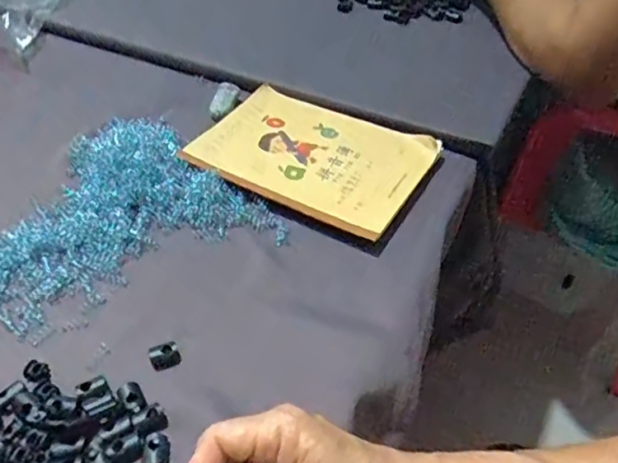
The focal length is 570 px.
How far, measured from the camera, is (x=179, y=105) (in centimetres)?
65.7

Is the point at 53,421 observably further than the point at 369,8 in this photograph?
No

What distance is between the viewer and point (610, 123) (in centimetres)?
62.6

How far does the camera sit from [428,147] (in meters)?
0.531

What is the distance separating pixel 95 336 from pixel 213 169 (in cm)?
18.7

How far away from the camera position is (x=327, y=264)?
18.25 inches

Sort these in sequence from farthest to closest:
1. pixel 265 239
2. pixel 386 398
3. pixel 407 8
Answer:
pixel 407 8 > pixel 265 239 > pixel 386 398

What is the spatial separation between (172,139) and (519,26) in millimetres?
435

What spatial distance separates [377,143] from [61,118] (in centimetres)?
38.8

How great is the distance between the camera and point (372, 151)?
0.540 m

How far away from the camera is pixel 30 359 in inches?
15.87

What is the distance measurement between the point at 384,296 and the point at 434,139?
0.176m

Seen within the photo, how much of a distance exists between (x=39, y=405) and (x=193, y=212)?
0.197 m

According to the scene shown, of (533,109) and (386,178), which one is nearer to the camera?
(386,178)

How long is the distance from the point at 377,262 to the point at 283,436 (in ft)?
0.669

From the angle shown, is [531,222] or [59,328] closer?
[59,328]

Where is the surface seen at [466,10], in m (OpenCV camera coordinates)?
(0.203, -0.285, 0.730)

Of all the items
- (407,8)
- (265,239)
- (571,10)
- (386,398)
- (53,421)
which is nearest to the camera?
(53,421)

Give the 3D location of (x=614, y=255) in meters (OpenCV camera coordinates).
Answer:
(0.415, 0.033, 0.771)

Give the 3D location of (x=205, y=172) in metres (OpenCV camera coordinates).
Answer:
(-0.095, -0.054, 0.520)

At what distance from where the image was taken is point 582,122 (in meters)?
0.638

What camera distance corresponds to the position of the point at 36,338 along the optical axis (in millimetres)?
416

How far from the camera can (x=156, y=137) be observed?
0.552 meters
